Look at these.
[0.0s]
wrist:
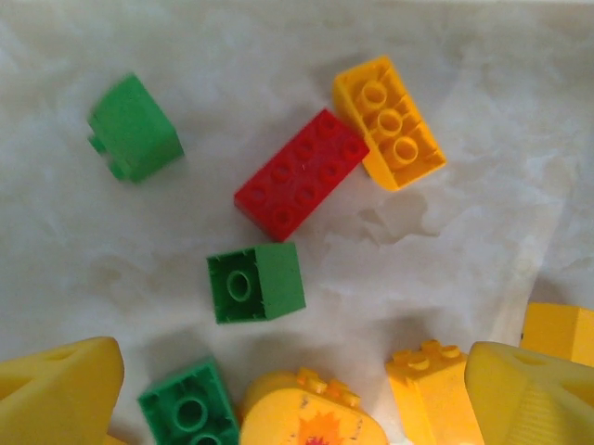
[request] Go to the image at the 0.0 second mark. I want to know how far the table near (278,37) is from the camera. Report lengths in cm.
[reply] About 20.1 centimetres
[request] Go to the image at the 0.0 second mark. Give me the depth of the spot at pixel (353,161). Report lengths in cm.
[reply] About 17.6 centimetres
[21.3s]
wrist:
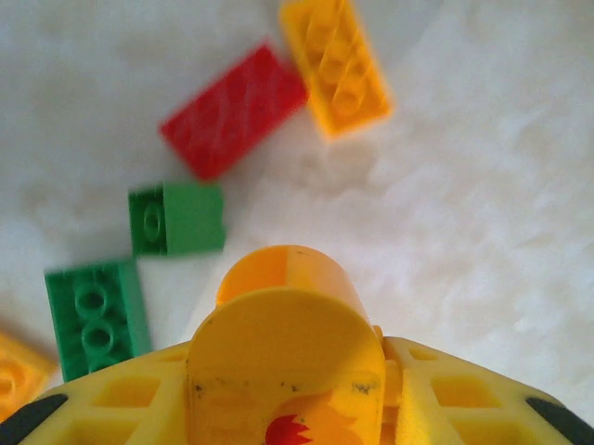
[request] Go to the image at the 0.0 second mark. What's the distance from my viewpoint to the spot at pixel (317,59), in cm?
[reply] About 20.3 centimetres
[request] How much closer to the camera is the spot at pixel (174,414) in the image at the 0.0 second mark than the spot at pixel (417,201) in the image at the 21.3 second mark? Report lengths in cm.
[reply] 4.4 centimetres
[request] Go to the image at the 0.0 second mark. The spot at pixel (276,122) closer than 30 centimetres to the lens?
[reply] Yes
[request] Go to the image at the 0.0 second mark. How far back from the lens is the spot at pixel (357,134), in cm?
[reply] About 18.4 centimetres
